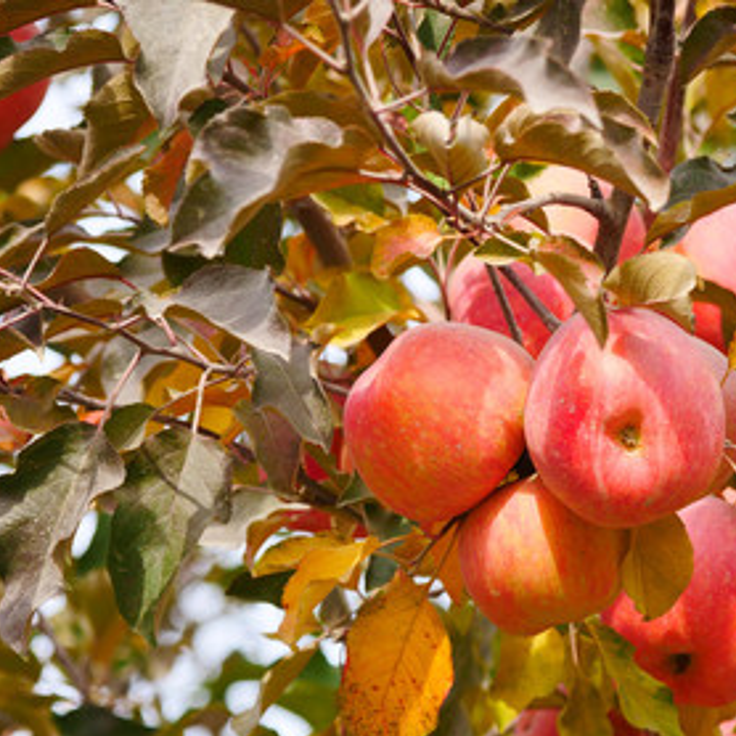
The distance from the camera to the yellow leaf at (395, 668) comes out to 827 mm.
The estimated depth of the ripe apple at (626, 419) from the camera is 754 mm.
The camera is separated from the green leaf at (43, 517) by 800 mm.
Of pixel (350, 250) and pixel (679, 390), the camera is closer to pixel (679, 390).
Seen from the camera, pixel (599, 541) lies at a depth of 795 mm.
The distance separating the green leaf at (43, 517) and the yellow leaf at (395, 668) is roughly 139 mm.
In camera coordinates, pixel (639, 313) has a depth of 779 mm.
